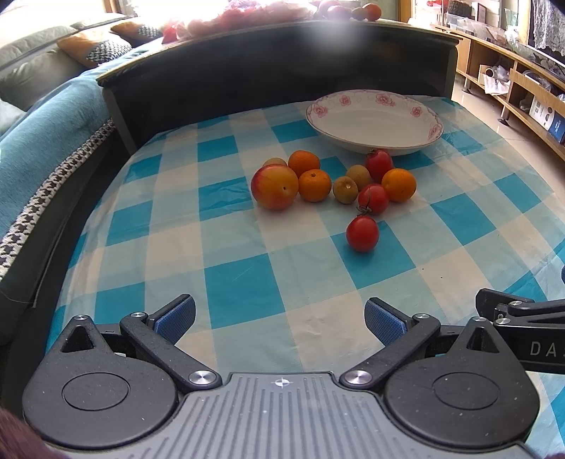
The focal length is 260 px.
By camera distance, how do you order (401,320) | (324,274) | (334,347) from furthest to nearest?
(324,274), (334,347), (401,320)

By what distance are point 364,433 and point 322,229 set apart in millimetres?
199

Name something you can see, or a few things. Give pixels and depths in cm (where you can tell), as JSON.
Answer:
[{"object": "blue-checked tablecloth", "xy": [240, 300], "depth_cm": 19.4}, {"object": "teal-covered sofa", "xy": [42, 124]}, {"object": "empty white bowl", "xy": [374, 122], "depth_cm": 33.3}, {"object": "dark headboard-like panel", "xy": [275, 67], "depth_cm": 35.3}]

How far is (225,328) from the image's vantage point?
0.18 meters

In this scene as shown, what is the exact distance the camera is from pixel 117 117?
367mm

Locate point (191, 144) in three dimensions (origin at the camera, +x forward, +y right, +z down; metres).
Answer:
(0.360, -0.135, -0.140)

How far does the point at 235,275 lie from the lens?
0.685 feet

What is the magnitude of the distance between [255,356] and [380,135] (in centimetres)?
30.0

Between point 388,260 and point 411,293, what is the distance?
35 mm

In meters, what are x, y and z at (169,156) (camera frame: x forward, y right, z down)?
(0.345, -0.162, -0.119)

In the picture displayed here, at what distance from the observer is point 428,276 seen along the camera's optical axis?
18.7 centimetres

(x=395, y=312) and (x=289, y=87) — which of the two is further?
(x=289, y=87)

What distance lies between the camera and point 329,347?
0.16 meters

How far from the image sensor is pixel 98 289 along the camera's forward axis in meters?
0.20

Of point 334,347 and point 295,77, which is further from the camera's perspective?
point 295,77

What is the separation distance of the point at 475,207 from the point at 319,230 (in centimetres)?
17.2

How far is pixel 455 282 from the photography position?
17.8 centimetres

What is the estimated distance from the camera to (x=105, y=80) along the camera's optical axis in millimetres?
296
